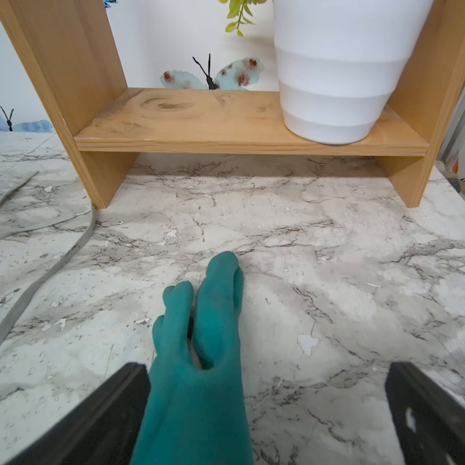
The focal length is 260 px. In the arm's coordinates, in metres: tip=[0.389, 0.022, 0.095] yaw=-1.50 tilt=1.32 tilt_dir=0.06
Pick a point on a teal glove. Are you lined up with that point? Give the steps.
Teal glove: at (193, 427)
Going straight down, the gripper lands at: (257, 442)
Offset right in the picture ~ -0.030 m
Offset up in the picture ~ -0.003 m
Picture right, in the arm's axes = (cos(yaw), sin(yaw)) = (cos(-1.50), sin(-1.50)) = (0.071, -0.997)
Picture up, in the arm's axes = (-sin(yaw), cos(yaw)) = (0.997, 0.071)
Move = offset right * picture right + offset up * picture up = -0.030 * (0.071, -0.997) + (-0.003) * (0.997, 0.071) = (-0.005, 0.030) m
Goal = tip + move = (0.389, 0.022) + (-0.005, 0.030) = (0.384, 0.052) m
Distance to move = sqrt((-0.005)**2 + 0.030**2) = 0.030 m
Lined up (within 0.02 m)? 0.030 >= 0.02, so no
